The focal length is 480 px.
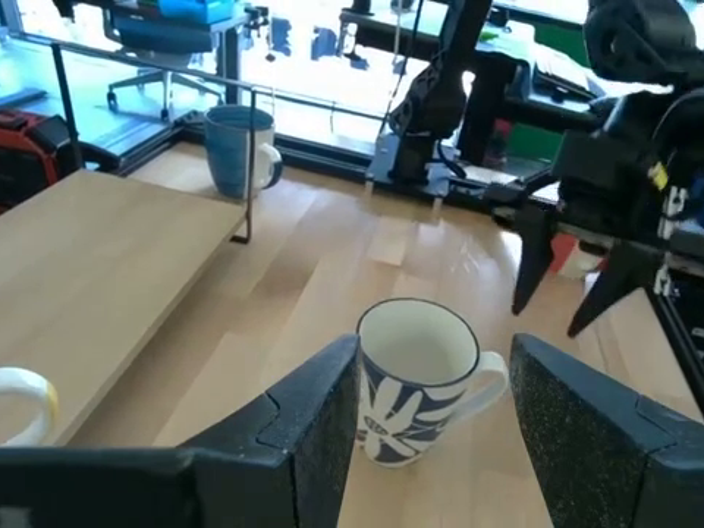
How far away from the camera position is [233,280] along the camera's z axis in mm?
516

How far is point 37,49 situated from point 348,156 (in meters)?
3.808

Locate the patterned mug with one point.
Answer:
(415, 373)

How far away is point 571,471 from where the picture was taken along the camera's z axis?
0.074m

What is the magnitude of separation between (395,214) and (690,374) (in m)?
0.412

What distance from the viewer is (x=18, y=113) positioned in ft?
5.775

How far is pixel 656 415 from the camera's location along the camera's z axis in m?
0.064

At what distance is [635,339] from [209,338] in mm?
469

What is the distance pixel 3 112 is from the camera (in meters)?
1.757

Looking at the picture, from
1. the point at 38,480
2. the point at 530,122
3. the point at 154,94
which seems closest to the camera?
the point at 38,480

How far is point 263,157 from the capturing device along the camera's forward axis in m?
0.603

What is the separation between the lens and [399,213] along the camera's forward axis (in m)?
0.687

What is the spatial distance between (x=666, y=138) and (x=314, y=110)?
9.711 feet

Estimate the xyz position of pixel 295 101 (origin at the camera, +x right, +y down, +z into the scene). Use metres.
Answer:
(-0.373, -1.085, 3.225)

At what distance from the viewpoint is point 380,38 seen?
1.126 m

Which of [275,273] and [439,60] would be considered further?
[439,60]

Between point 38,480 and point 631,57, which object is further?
point 631,57

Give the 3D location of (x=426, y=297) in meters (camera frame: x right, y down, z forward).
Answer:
(0.085, 0.037, 0.536)
